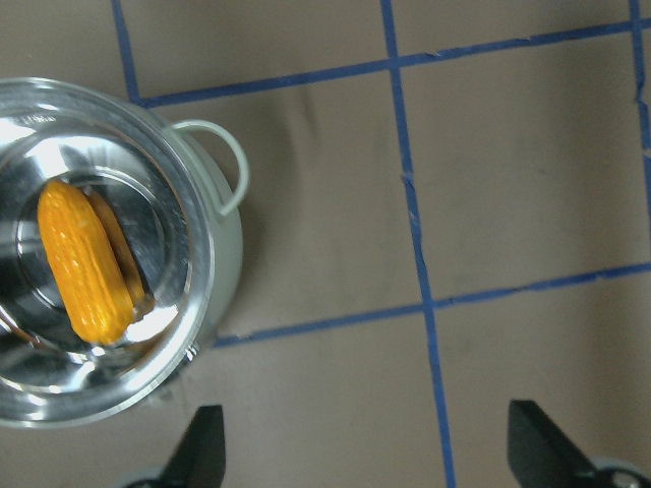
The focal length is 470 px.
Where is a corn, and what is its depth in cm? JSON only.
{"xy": [94, 290], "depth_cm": 36.4}
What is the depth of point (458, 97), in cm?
44.2
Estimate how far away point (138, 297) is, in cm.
40.1
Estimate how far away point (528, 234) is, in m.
0.459
